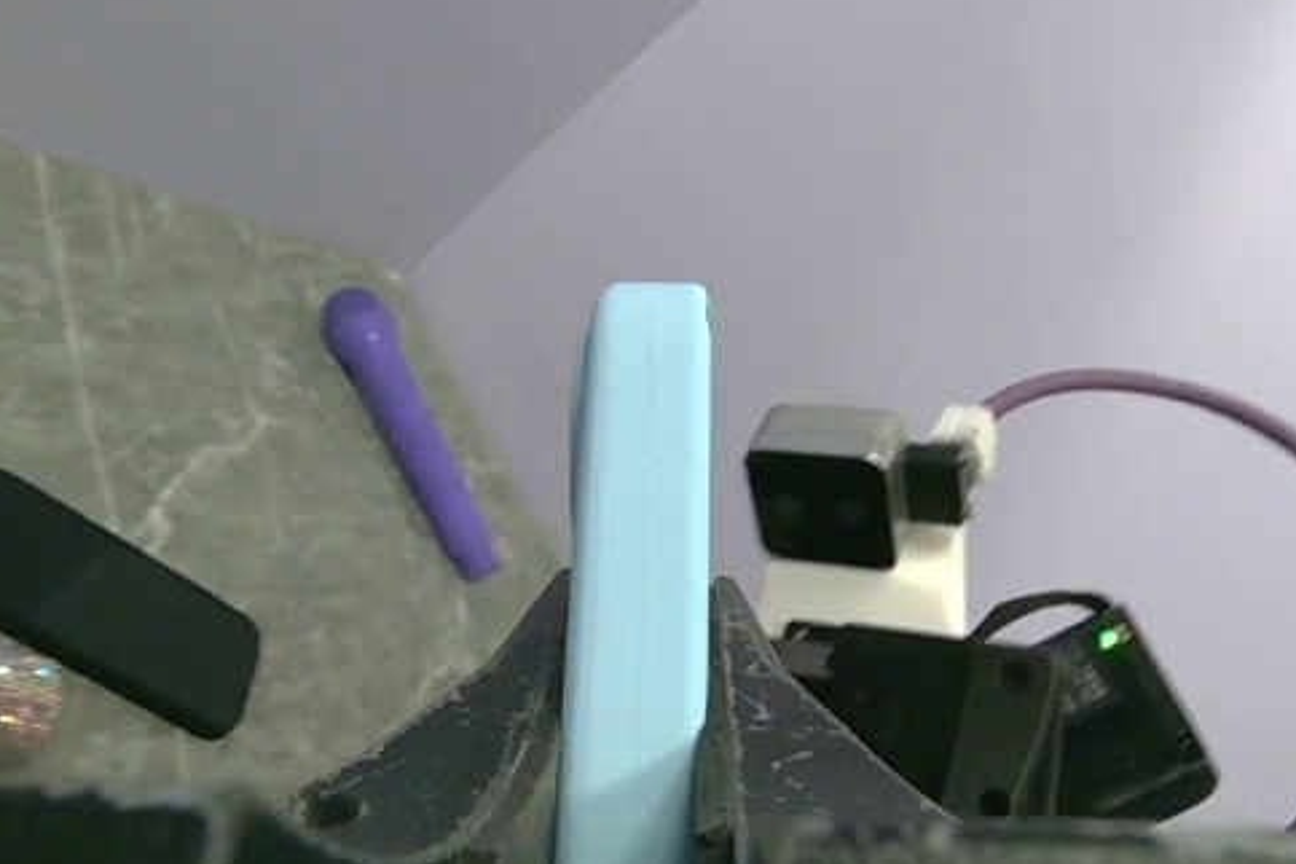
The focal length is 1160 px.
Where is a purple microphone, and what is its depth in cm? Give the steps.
Position in the image: (352, 323)
Edge pixels: (340, 290), (483, 576)
Apparent size = sqrt((483 - 340)^2 + (576 - 290)^2) = 320 px
Real size ≈ 23.2 cm
Distance from the camera = focal length * real size / apparent size = 1160 * 23.2 / 320 = 84.1 cm
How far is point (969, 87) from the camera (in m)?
0.856
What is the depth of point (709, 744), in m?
0.091
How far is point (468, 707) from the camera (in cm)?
9.7
